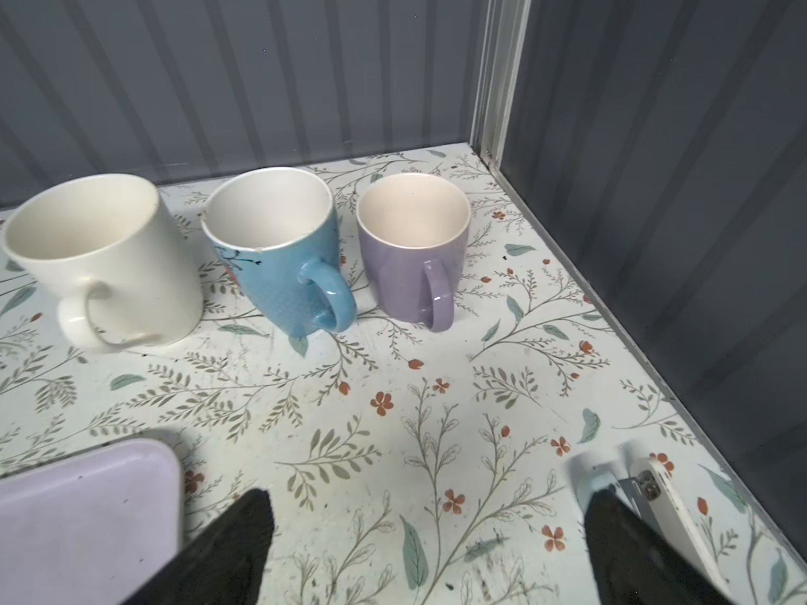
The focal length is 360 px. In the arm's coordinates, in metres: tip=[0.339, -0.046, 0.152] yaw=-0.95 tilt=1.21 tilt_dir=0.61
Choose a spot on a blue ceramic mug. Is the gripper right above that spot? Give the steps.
Blue ceramic mug: at (270, 214)
Going straight down, the gripper lands at: (415, 584)
Gap right in the image ~ -0.115 m
Gap up in the image ~ 0.203 m
Image right, in the arm's axes = (cos(yaw), sin(yaw)) = (cos(-0.95), sin(-0.95)) = (0.582, -0.813)
Image up, in the arm's axes = (-sin(yaw), cos(yaw)) = (0.813, 0.582)
Move = gap right * image right + gap up * image up = -0.115 * (0.582, -0.813) + 0.203 * (0.813, 0.582) = (0.098, 0.212) m
Goal = tip + move = (0.339, -0.046) + (0.098, 0.212) = (0.437, 0.166) m
Length of the move = sqrt(0.098**2 + 0.212**2) = 0.234 m
Lined up (within 0.02 m)? 0.234 >= 0.02, so no
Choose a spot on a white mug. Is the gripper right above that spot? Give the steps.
White mug: at (93, 236)
Going straight down, the gripper lands at: (415, 584)
Gap right in the image ~ -0.236 m
Gap up in the image ~ 0.181 m
Image right, in the arm's axes = (cos(yaw), sin(yaw)) = (cos(-0.95), sin(-0.95)) = (0.582, -0.813)
Image up, in the arm's axes = (-sin(yaw), cos(yaw)) = (0.813, 0.582)
Move = gap right * image right + gap up * image up = -0.236 * (0.582, -0.813) + 0.181 * (0.813, 0.582) = (0.010, 0.297) m
Goal = tip + move = (0.339, -0.046) + (0.010, 0.297) = (0.349, 0.251) m
Length of the move = sqrt(0.010**2 + 0.297**2) = 0.297 m
Lined up (within 0.02 m)? 0.297 >= 0.02, so no
